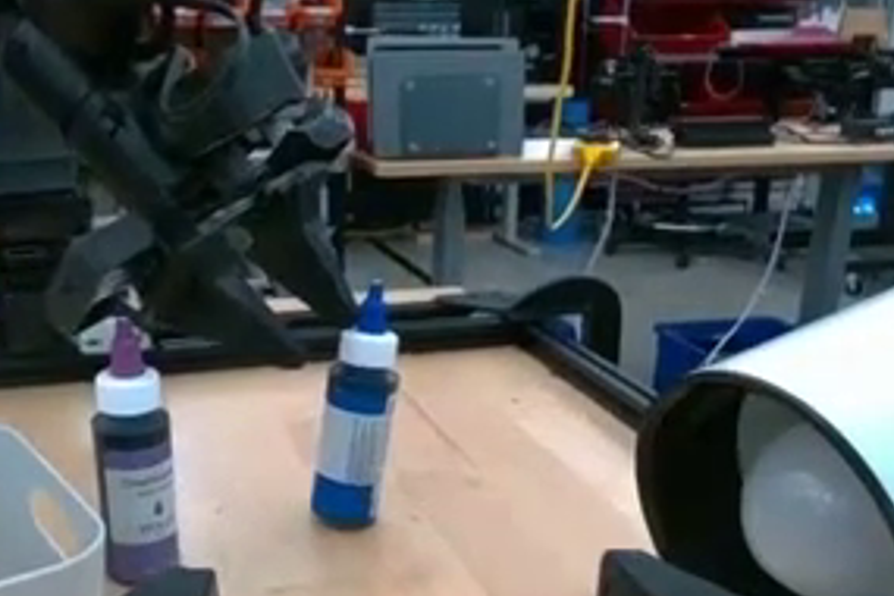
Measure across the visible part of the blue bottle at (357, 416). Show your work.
Physical span ≈ 12.2 cm
Edges: (340, 528), (378, 283)
Span in the image = √((378 - 340)² + (528 - 283)²) = 248 px
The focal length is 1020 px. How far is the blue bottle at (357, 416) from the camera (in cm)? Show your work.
Depth = focal length · physical span / span in the image = 1020 · 12.2 / 248 = 50.2 cm
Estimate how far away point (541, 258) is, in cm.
327.6
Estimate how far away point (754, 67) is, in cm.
306.3
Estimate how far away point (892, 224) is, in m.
3.08
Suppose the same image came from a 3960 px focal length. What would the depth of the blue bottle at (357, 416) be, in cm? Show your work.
Depth = focal length · physical span / span in the image = 3960 · 12.2 / 248 = 194.8 cm
